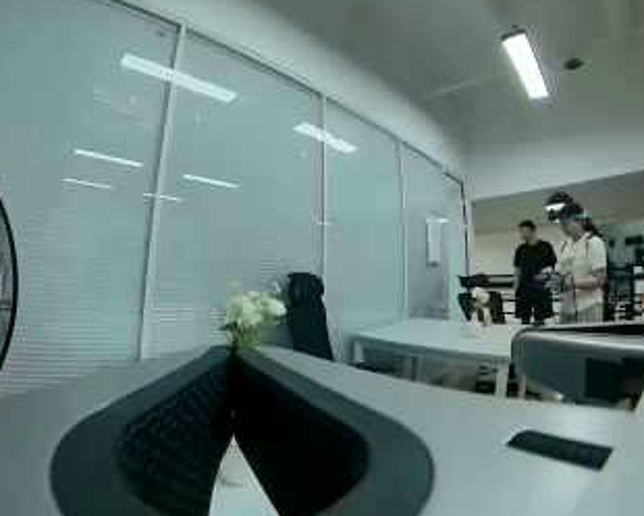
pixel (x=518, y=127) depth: 4072 mm.
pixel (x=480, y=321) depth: 2311 mm.
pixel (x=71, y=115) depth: 870 mm.
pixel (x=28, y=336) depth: 812 mm.
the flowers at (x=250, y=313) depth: 750 mm.
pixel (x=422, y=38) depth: 2907 mm.
